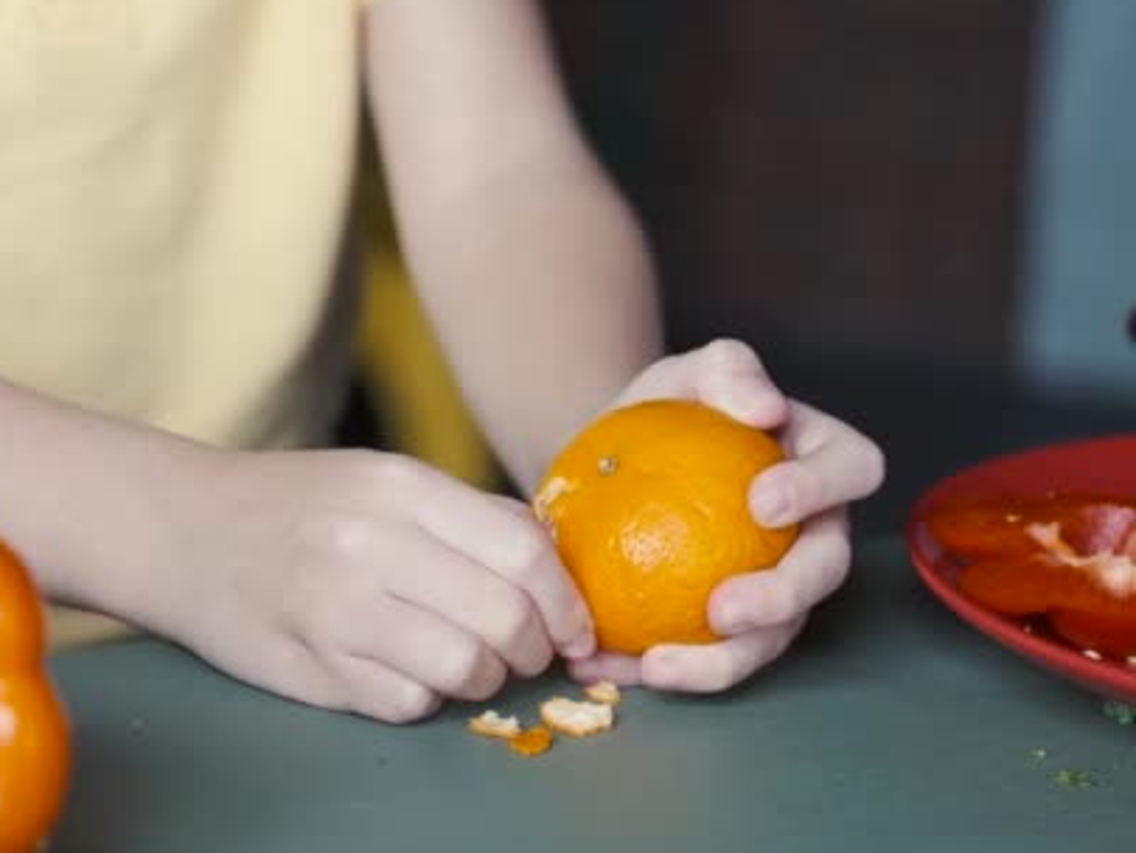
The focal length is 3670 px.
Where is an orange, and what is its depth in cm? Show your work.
Pixel: (660, 517)
Endpoints: (612, 649), (699, 405)
Size in the image = √((699 - 612)² + (649 - 405)²) = 259 px
Real size ≈ 6.7 cm
Depth = focal length · real size / size in the image = 3670 · 6.7 / 259 = 94.9 cm
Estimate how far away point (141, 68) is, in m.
1.233
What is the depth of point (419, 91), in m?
1.247
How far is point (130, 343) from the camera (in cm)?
125.9
